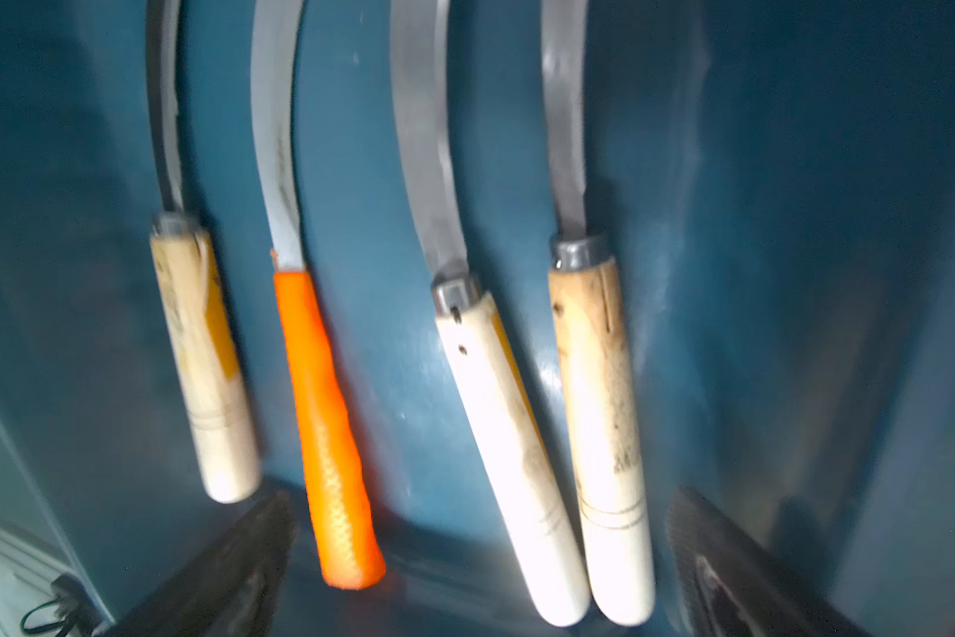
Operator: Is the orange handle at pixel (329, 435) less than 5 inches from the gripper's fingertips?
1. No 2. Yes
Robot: 2
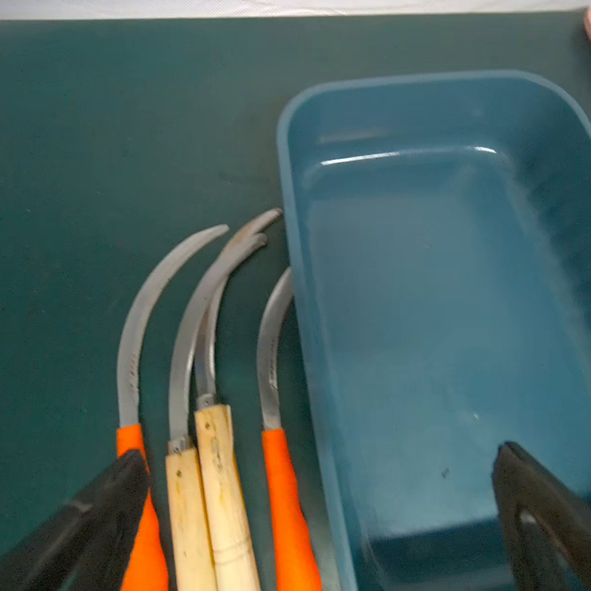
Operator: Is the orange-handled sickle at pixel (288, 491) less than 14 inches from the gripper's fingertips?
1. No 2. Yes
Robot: 2
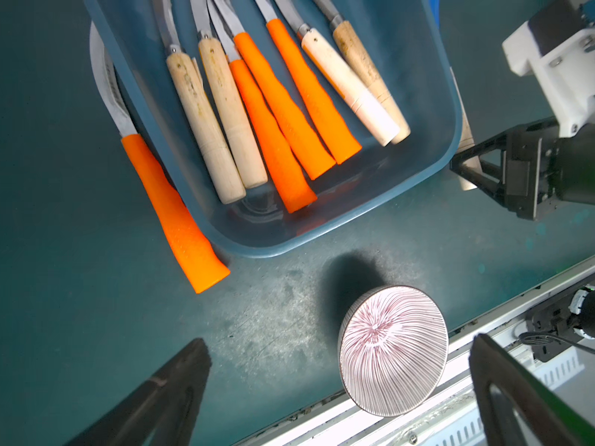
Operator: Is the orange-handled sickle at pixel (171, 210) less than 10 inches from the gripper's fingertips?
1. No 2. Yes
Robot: 2
